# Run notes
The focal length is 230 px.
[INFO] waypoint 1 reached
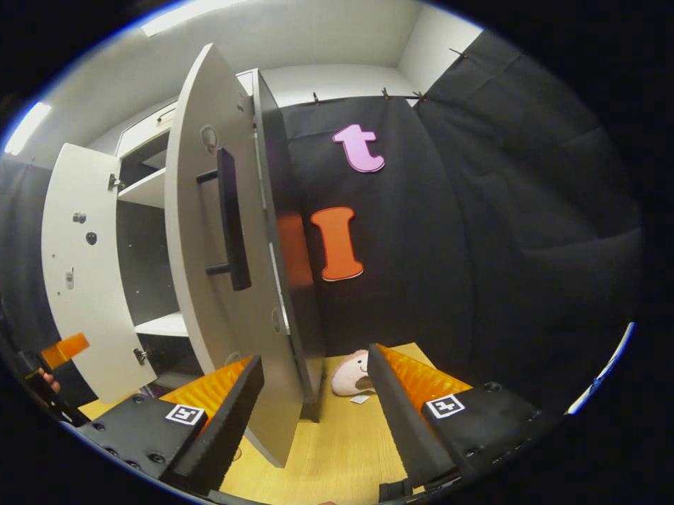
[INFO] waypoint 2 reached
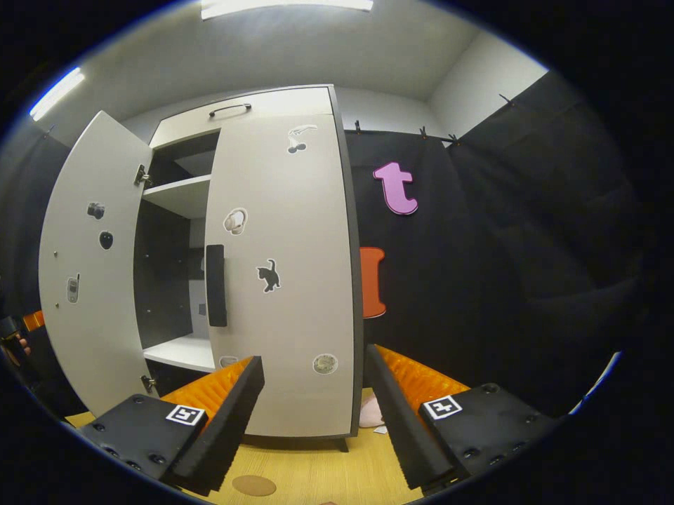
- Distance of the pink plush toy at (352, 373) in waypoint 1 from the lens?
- 51.2 centimetres.
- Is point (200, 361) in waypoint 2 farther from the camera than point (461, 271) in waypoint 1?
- No.
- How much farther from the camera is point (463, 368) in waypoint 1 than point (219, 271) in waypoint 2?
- 57.4 centimetres.
